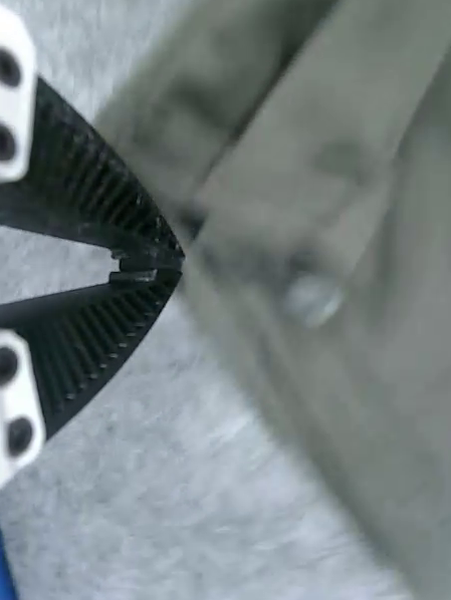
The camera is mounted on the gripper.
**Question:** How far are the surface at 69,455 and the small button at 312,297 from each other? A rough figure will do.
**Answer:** roughly 0.12 m

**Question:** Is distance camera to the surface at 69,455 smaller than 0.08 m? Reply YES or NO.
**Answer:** NO

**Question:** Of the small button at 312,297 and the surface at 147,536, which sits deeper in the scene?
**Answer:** the surface at 147,536

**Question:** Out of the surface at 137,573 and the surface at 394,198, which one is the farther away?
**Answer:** the surface at 137,573

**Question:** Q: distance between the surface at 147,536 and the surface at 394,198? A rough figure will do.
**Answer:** roughly 0.15 m

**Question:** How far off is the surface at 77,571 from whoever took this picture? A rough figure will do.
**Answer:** roughly 0.19 m

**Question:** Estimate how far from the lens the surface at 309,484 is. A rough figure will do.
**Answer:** roughly 0.15 m

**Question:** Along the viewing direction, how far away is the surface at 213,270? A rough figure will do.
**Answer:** roughly 0.15 m

